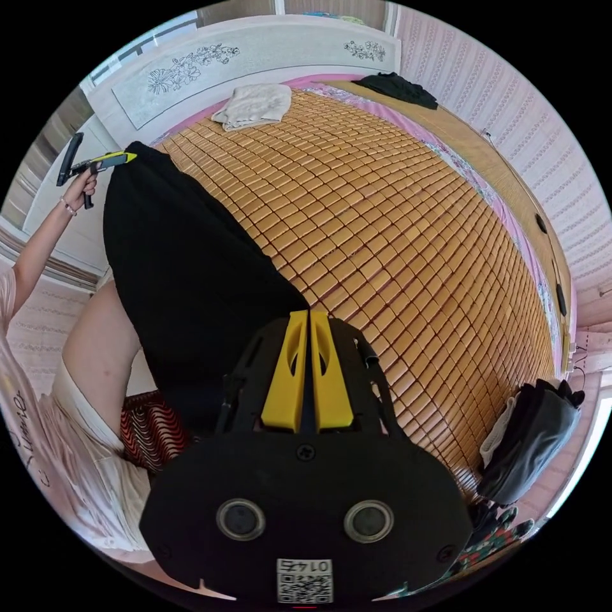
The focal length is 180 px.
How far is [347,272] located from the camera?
26.8 centimetres

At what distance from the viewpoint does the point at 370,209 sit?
29.1 centimetres

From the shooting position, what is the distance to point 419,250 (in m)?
0.280

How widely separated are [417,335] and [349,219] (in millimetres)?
228

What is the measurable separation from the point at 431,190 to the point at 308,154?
0.994ft

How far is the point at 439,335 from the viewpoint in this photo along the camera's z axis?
25.6 centimetres

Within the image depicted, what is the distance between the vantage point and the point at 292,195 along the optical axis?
0.292m

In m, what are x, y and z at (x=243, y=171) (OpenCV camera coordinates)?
(-0.137, -0.307, 0.306)

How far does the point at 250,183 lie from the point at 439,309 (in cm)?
43.1

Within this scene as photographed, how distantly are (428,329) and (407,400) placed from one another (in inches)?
4.76

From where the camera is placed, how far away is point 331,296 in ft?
0.855

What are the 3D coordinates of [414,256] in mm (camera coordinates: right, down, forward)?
(195, -101, 279)

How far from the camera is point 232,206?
287 millimetres

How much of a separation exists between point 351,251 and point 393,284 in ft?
0.286

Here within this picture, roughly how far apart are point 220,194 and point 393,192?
0.357 m

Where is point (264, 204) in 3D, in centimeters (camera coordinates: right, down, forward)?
(-7.7, -19.5, 28.6)

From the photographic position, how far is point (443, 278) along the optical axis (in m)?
0.272

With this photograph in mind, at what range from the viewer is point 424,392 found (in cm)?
23.7
